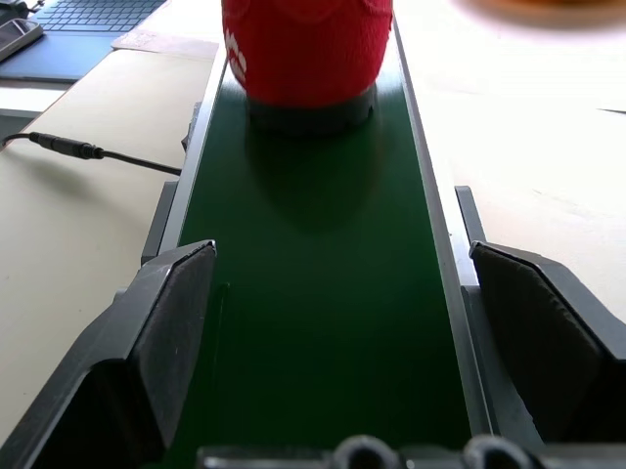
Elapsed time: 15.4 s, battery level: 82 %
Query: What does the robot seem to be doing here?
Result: Approaching an object to grasp it
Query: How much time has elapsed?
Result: 15.4 s
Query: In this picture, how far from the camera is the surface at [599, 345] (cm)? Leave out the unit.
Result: 6.0
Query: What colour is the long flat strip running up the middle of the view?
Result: Dark green
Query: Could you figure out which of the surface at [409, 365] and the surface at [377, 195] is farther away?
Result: surface at [377, 195]
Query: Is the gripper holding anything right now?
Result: No, its jaws are open and empty
